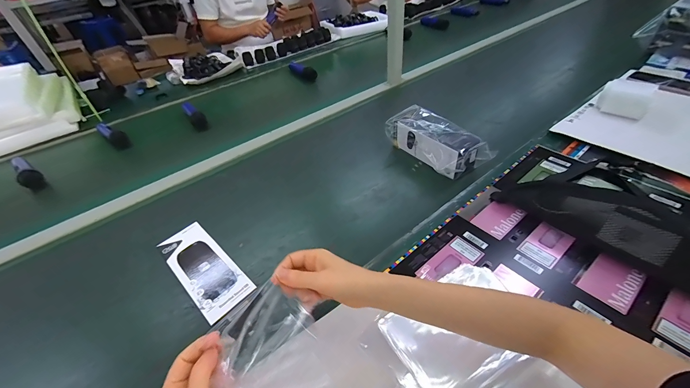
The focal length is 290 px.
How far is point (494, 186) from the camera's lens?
0.602m

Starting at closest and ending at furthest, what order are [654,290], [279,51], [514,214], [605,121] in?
[654,290] → [514,214] → [605,121] → [279,51]

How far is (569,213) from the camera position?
1.637 feet

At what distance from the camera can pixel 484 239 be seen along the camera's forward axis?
0.516m

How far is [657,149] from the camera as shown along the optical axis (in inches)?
31.85

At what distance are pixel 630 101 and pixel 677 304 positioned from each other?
2.030ft

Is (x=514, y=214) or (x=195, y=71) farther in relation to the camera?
(x=195, y=71)

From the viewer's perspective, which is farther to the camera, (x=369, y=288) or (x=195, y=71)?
(x=195, y=71)

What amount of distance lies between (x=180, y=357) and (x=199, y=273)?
0.166 meters

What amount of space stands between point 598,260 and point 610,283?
0.041 m

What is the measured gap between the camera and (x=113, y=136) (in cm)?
90.6

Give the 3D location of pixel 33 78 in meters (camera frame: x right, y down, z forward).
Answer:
(-1.196, -0.442, 1.111)

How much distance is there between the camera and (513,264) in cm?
47.4

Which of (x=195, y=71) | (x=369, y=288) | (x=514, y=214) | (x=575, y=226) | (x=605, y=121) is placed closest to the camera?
(x=369, y=288)

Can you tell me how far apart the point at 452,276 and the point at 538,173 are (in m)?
0.329

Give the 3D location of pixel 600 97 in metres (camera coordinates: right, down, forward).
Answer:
(0.686, -0.259, 0.778)

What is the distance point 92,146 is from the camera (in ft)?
3.165

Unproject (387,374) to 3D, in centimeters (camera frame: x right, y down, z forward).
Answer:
(5.6, 23.6, 37.9)

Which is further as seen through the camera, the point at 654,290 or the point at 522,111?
the point at 522,111

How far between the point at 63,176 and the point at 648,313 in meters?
1.386

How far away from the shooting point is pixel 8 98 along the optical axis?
1015 mm

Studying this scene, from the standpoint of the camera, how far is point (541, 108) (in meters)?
0.995

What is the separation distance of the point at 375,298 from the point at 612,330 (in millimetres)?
233
